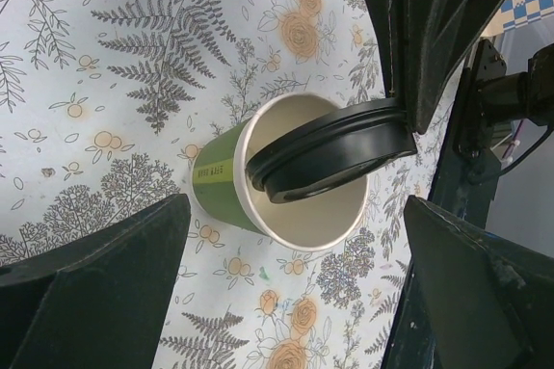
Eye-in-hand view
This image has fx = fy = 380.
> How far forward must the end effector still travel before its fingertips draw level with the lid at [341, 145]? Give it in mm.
19
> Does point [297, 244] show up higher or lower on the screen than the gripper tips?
lower
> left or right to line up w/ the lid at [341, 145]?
right
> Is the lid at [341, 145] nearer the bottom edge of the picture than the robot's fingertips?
no
